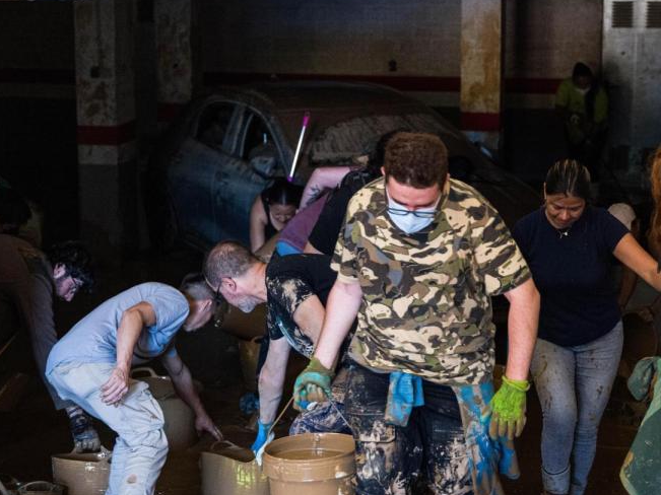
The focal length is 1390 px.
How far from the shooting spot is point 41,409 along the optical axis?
8.02 meters

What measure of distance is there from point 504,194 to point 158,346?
459 centimetres

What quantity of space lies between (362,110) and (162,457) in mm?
5669

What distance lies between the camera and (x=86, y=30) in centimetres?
1186

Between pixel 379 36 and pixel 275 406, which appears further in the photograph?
pixel 379 36

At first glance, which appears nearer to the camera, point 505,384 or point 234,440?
point 505,384

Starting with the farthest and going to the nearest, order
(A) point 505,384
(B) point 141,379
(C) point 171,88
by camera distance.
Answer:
(C) point 171,88
(B) point 141,379
(A) point 505,384

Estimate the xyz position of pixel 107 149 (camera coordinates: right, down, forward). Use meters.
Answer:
(-1.94, -0.85, 12.20)

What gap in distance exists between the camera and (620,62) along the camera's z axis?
15139 millimetres

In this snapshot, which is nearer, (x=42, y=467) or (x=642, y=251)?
(x=642, y=251)

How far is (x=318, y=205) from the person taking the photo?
734 centimetres

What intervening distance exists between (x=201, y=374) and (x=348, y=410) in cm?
391

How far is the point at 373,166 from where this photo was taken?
695cm

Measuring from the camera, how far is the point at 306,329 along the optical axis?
17.9 ft

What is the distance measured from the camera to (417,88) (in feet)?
51.4

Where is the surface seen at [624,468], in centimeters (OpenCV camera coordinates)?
(97, 73, 454)

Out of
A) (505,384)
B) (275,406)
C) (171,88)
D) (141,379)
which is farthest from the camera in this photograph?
(171,88)

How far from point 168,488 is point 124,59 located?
6.18 meters

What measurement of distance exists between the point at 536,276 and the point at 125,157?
23.9 feet

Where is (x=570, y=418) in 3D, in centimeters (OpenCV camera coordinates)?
(99, 71, 569)

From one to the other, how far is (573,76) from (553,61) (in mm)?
965

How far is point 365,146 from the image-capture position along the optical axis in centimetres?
1067

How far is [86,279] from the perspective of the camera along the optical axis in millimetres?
6632
